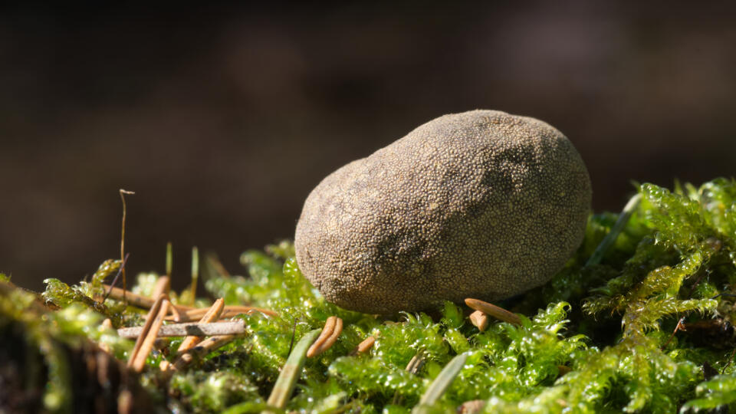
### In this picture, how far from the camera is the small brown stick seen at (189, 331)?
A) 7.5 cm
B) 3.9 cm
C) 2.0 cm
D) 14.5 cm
A)

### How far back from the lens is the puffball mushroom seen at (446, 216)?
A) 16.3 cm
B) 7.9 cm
B)

